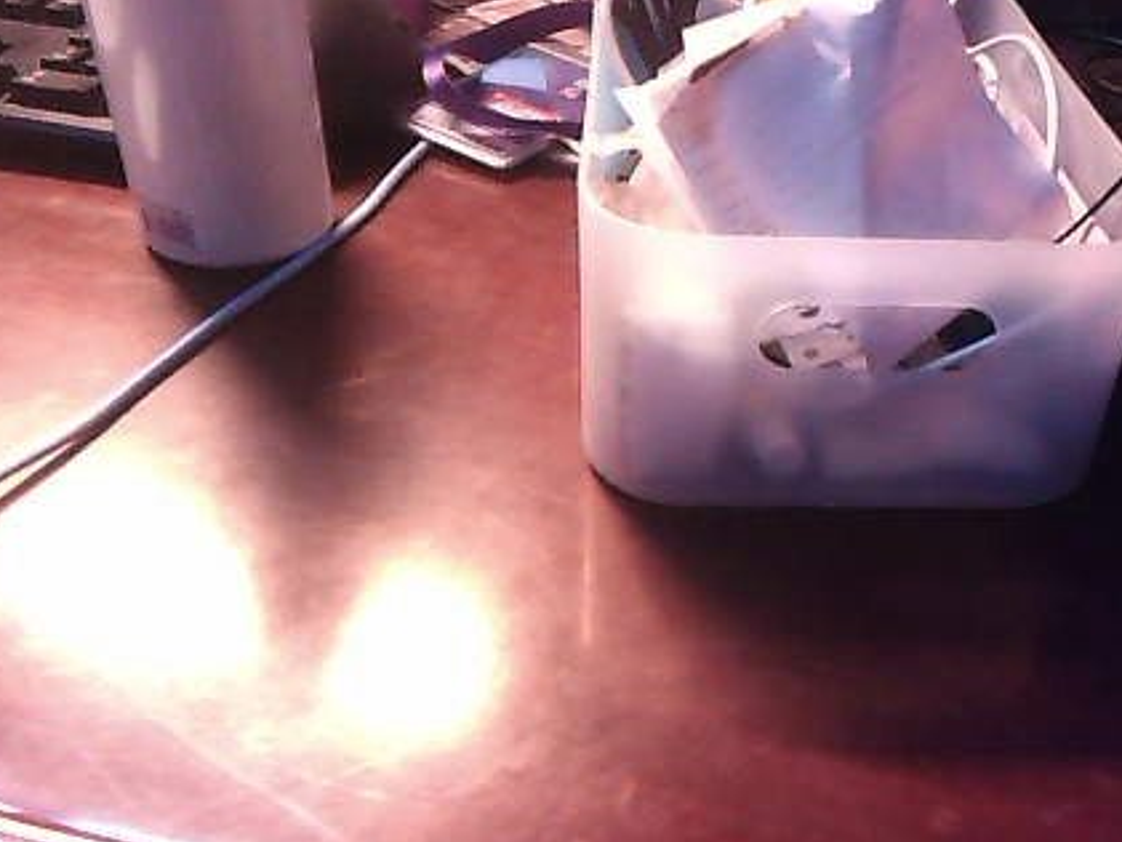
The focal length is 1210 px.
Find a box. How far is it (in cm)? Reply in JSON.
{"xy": [763, 369], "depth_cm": 30.7}
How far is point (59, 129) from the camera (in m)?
0.463
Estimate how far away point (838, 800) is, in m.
0.261
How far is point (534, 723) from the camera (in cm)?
27.2
